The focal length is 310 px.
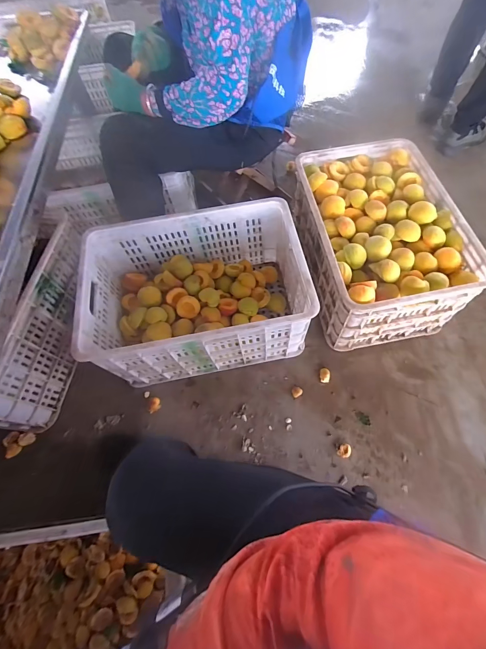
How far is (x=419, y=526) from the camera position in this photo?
70.0 centimetres

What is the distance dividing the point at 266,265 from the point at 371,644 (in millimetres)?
923

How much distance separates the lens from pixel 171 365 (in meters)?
0.85

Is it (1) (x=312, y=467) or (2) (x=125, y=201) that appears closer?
(1) (x=312, y=467)

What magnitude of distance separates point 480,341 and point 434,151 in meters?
0.95

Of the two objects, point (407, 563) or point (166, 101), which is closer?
point (407, 563)

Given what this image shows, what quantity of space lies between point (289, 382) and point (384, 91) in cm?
145.0

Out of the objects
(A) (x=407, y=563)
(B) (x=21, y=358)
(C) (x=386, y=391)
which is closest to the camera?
(A) (x=407, y=563)

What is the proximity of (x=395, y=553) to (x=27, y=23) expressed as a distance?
1.44m

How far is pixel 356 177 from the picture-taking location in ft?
2.63

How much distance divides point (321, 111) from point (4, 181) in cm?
125.0

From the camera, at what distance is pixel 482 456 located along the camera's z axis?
30.23 inches

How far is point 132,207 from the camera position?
887 mm

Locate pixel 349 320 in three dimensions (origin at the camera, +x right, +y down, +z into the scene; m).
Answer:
(0.251, -0.013, 0.720)

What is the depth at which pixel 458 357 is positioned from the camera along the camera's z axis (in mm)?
857

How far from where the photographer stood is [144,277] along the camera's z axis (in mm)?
957

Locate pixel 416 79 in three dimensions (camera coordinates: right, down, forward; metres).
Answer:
(0.810, -1.149, 1.323)

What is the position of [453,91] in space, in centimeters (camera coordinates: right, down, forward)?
(88.4, -98.1, 118.3)

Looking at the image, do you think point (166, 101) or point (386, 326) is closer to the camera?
point (166, 101)

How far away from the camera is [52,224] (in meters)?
0.78

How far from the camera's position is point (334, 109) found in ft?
4.36

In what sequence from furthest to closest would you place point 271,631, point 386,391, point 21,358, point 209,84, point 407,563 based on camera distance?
point 386,391 > point 21,358 > point 209,84 > point 271,631 > point 407,563

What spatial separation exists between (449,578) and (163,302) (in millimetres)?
830
